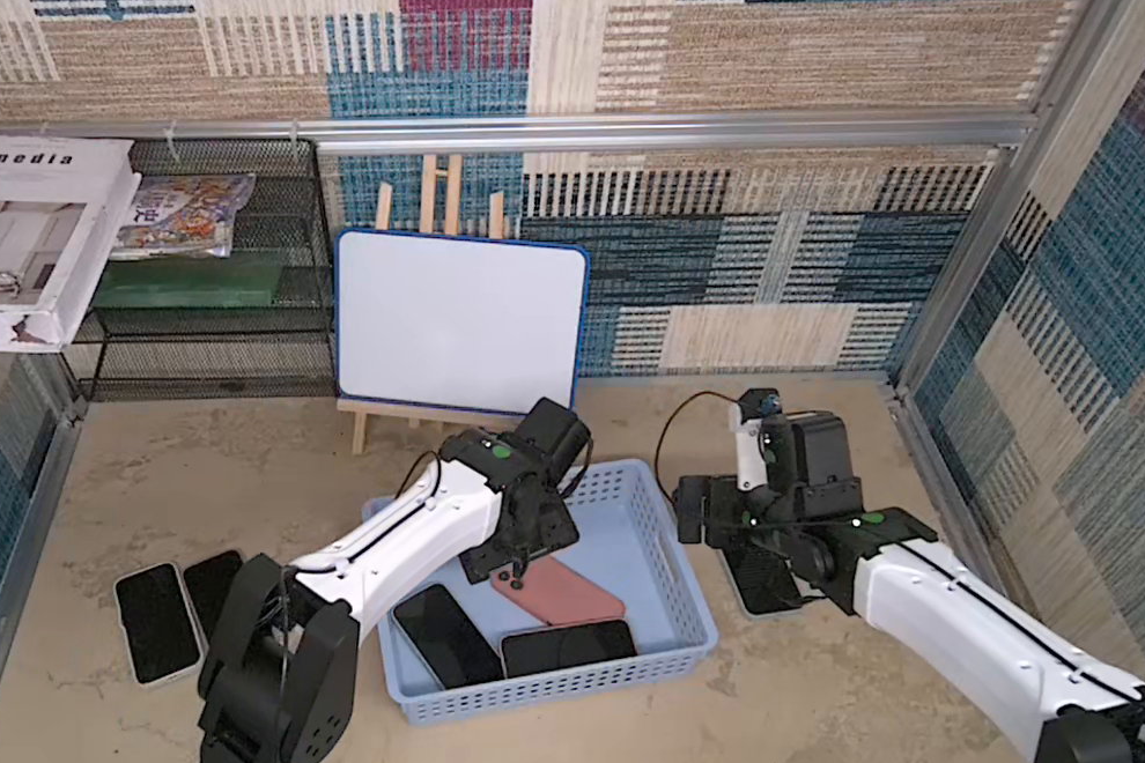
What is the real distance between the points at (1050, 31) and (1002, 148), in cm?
11.9
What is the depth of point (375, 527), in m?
0.63
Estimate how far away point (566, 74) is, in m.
0.93
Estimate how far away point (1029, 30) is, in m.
0.90
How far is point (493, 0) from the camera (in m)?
0.86
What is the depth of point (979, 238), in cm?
106.4
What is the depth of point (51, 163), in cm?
84.7
